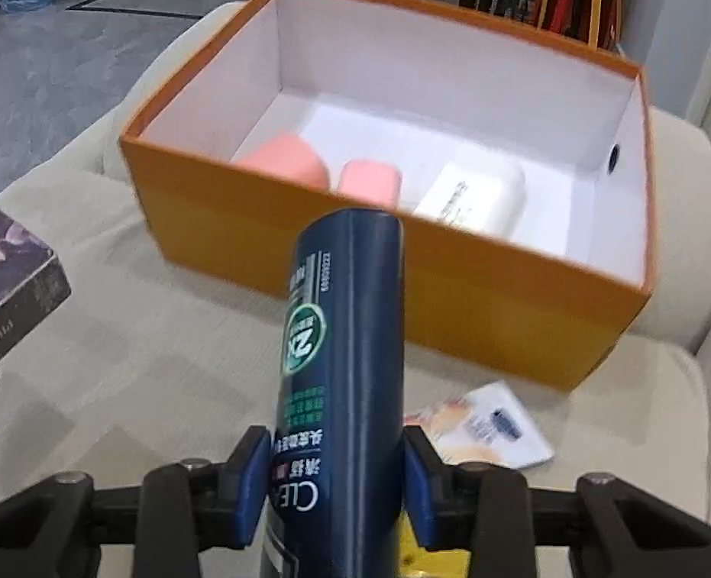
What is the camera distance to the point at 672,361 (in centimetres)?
38.3

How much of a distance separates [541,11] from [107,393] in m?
2.324

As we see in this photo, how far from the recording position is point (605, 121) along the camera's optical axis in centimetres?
40.3

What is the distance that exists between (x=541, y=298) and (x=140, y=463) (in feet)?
0.712

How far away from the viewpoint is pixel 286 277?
33.8 centimetres

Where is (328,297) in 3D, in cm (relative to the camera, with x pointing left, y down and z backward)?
(0.6, 0.2, -12.9)

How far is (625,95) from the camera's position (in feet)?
1.240

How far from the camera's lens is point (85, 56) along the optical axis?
1698 mm

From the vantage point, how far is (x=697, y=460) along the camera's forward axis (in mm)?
323

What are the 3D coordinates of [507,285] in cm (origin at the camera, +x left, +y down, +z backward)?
(-7.5, -0.2, -27.3)

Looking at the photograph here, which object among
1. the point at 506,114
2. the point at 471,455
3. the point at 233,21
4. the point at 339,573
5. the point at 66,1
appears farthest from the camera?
the point at 66,1

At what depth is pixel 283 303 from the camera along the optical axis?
0.356 m

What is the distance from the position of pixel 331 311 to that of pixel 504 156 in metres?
0.377

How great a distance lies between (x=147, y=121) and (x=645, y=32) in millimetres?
1878

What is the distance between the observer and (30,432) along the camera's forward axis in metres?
0.266

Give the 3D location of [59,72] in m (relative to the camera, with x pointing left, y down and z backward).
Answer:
(0.973, -0.728, -1.600)

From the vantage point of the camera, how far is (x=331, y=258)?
0.133 m

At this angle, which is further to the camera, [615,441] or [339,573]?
[615,441]

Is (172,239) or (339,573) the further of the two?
(172,239)

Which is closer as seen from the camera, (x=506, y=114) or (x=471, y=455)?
(x=471, y=455)

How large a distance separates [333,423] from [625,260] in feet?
0.830

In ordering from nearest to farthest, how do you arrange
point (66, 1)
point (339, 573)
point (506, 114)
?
point (339, 573), point (506, 114), point (66, 1)

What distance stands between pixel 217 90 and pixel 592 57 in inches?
10.73
